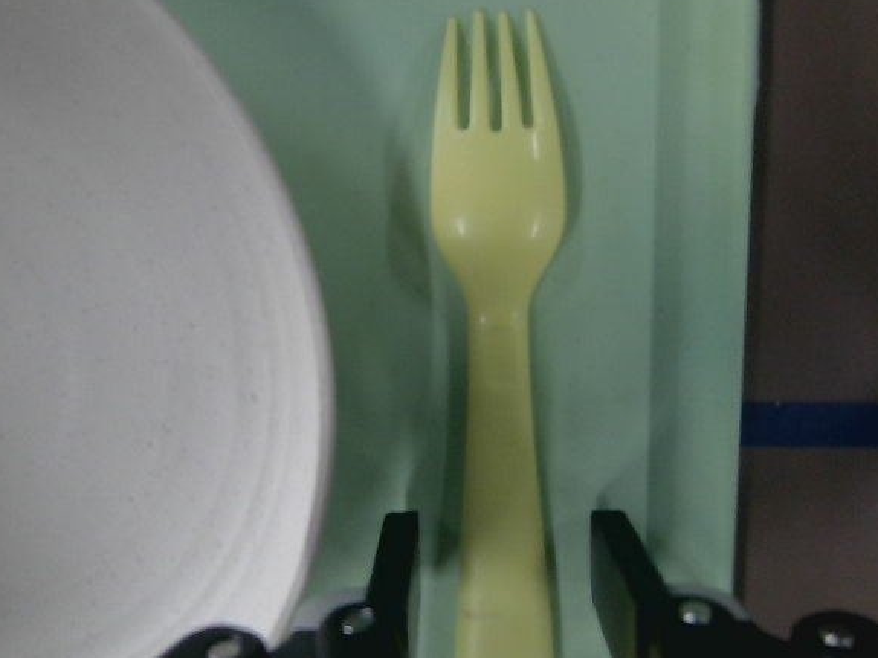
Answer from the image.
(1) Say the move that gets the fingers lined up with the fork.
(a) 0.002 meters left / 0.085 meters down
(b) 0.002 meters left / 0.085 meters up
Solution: b
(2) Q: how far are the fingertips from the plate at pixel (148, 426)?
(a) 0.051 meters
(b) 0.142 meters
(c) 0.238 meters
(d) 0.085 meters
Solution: d
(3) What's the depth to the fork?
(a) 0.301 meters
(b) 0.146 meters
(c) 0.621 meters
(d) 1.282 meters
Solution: b
